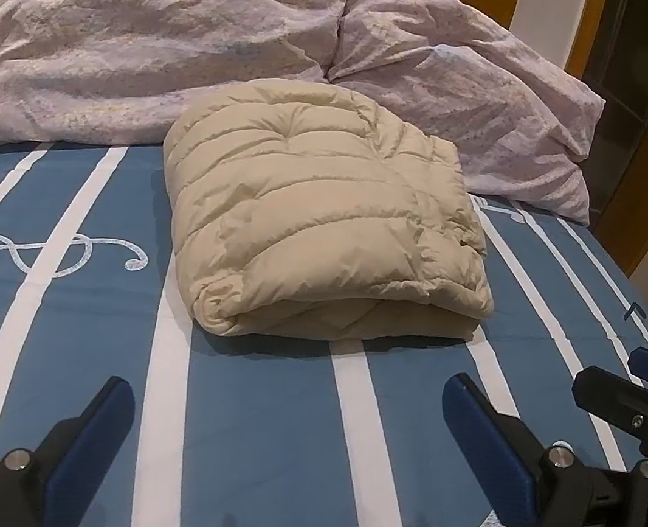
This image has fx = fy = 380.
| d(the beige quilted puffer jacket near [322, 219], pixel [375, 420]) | 14.2 cm. |
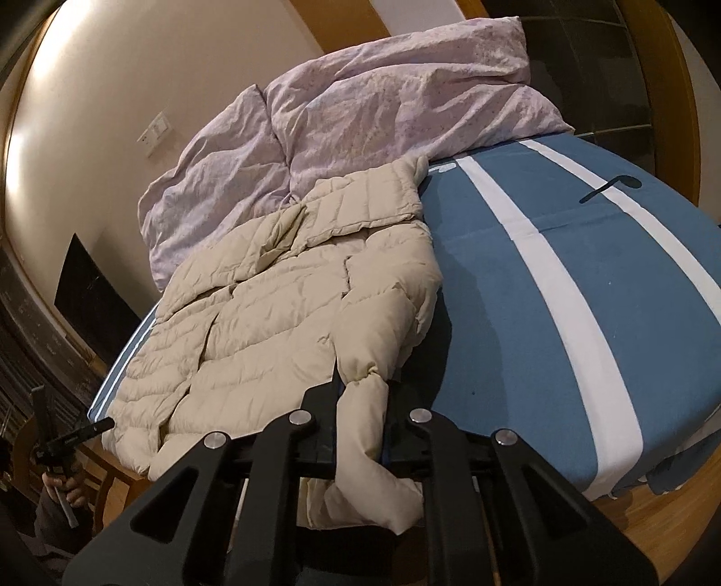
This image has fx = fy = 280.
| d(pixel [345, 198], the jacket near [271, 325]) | 21.4 cm. |
